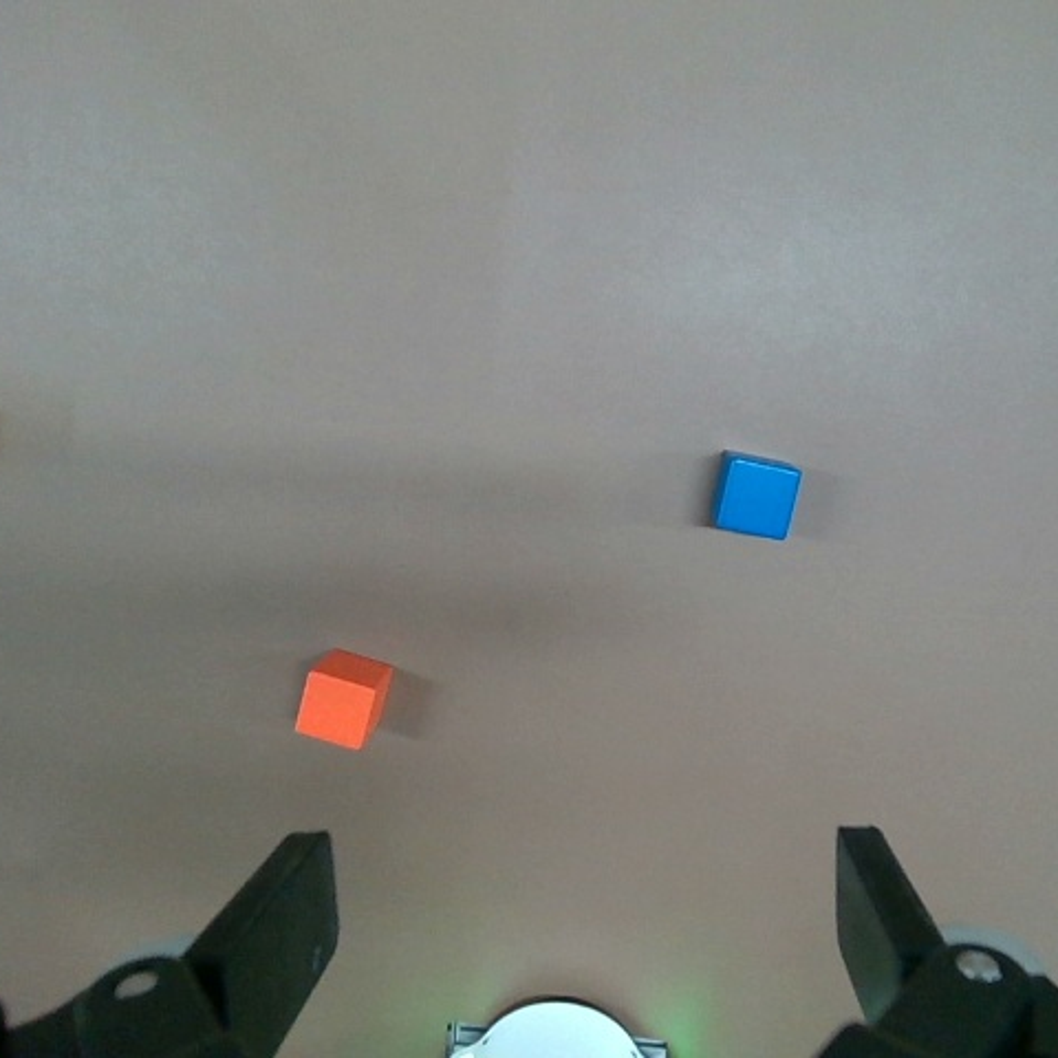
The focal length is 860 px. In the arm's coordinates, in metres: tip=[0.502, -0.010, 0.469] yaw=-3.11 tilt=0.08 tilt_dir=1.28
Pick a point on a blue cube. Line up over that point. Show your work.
Blue cube: pixel (757, 494)
Where the gripper would land: (636, 491)
Error right in the image ≈ 0.083 m
Error up in the image ≈ 0.002 m
Image right, in the arm's axes = (cos(yaw), sin(yaw)) = (cos(-3.11), sin(-3.11)) = (-1.000, -0.032)
Image up, in the arm's axes = (-sin(yaw), cos(yaw)) = (0.032, -1.000)
Move = error right * image right + error up * image up = 0.083 * (-1.000, -0.032) + 0.002 * (0.032, -1.000) = (-0.083, -0.005) m
New position = tip + move = (0.502, -0.010) + (-0.083, -0.005) = (0.419, -0.015) m
Distance to move = sqrt((-0.083)^2 + (-0.005)^2) = 0.083 m
Lined up to begin with (within 0.02 m)? 0.083 >= 0.02, so no
